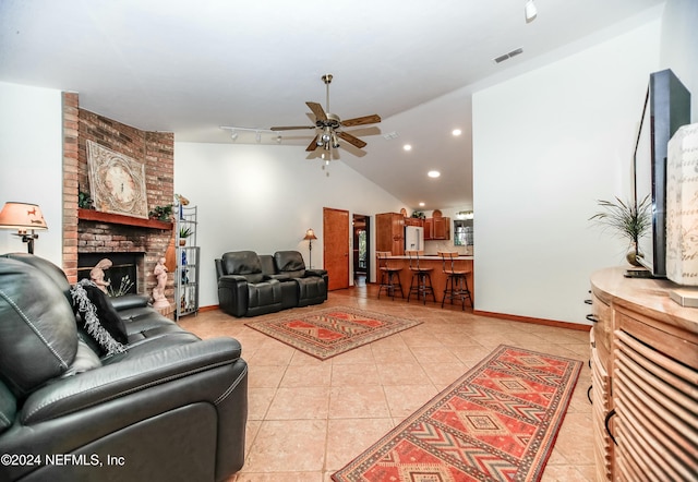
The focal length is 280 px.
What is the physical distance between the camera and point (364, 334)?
3.45 metres

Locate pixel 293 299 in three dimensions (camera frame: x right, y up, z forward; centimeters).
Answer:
(-97, -103, 499)

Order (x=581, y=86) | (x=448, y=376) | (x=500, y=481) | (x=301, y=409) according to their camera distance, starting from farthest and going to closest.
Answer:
1. (x=581, y=86)
2. (x=448, y=376)
3. (x=301, y=409)
4. (x=500, y=481)

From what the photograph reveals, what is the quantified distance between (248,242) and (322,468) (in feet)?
15.5

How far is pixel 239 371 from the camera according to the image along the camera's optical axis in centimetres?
125

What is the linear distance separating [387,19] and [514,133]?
2.51m

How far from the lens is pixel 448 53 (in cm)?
313

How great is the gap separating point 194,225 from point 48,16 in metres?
3.10

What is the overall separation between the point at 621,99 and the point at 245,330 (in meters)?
5.29

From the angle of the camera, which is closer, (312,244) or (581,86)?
(581,86)

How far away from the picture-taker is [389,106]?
4.37 meters

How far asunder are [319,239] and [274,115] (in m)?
3.22

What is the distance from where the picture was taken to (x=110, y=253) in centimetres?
393

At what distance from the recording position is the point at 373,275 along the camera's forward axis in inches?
328

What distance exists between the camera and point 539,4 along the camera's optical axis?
254 centimetres

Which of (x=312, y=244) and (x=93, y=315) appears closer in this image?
(x=93, y=315)

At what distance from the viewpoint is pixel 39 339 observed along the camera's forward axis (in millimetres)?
950

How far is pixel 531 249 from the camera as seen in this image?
12.5 ft

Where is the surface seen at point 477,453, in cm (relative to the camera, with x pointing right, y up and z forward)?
(67, -110, 147)

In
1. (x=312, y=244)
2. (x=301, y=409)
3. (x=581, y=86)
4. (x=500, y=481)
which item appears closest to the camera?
(x=500, y=481)

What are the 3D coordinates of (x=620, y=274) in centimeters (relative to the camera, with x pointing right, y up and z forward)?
(152, -19, 159)

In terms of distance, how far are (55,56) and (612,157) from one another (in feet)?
19.2

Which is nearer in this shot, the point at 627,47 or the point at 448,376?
the point at 448,376
